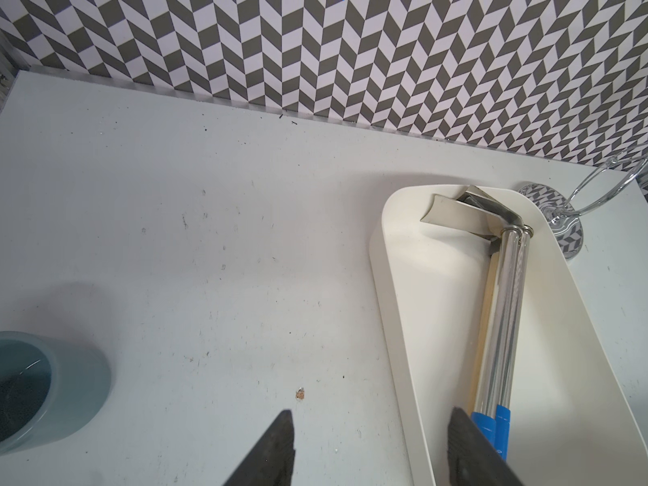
**Question:** Which of these two is further from the camera: pixel x=130, y=470, pixel x=82, y=139?
**Answer:** Checking pixel x=130, y=470 against pixel x=82, y=139, the farther from the camera turns out to be pixel x=82, y=139.

**Question:** Need to know the nearer one: pixel x=33, y=322 or pixel x=251, y=33.
**Answer:** Between pixel x=251, y=33 and pixel x=33, y=322, the nearer to the camera turns out to be pixel x=33, y=322.

**Question:** Is pixel x=29, y=425 or is pixel x=74, y=155 the farther one from the camera?
**Answer:** From the camera's viewpoint, the farther of pixel x=29, y=425 and pixel x=74, y=155 is pixel x=74, y=155.

**Question:** camera to pixel x=159, y=20 distance pls
**Answer:** Pixel x=159, y=20 has a depth from the camera of 382 millimetres.

**Question:** What is the distance between pixel x=82, y=139 and pixel x=74, y=155, measured point to point?
**Answer:** Pixel x=82, y=139 and pixel x=74, y=155 sit about 24 millimetres from each other.

